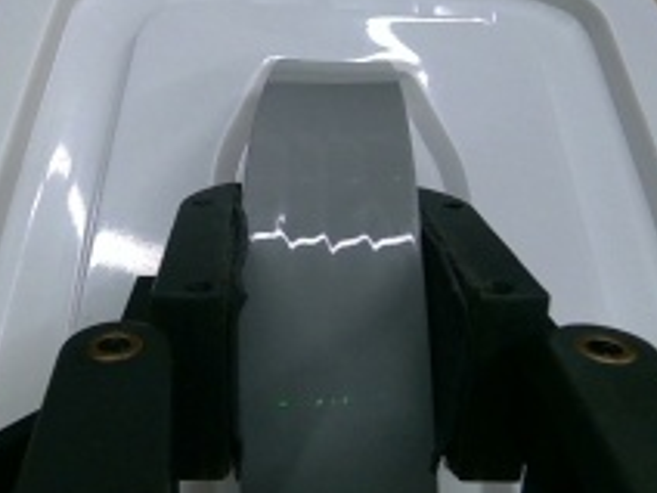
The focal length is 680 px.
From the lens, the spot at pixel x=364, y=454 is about 4 inches away.
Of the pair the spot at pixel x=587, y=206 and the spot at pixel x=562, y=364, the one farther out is the spot at pixel x=587, y=206.
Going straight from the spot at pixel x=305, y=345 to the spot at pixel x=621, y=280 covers 3 inches.
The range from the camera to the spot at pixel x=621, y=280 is 6 inches.
